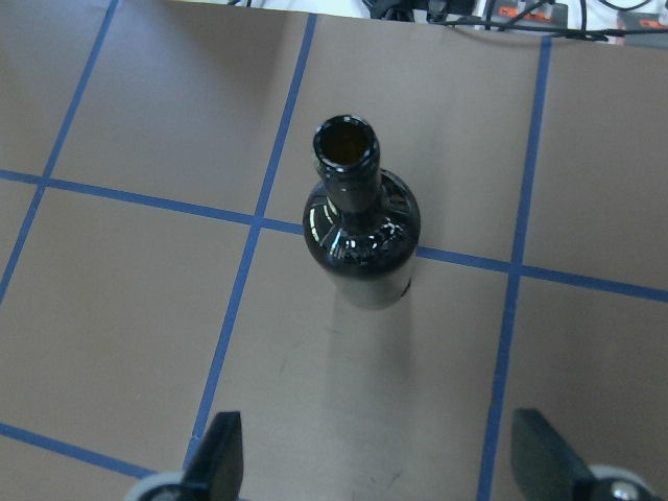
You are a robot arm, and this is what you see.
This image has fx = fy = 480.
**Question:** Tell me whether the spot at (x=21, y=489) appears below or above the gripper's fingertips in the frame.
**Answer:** Below.

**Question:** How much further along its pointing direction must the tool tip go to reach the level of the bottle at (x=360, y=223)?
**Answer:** Approx. 9.2 centimetres.

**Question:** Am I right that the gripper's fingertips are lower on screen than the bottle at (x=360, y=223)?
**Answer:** Yes.

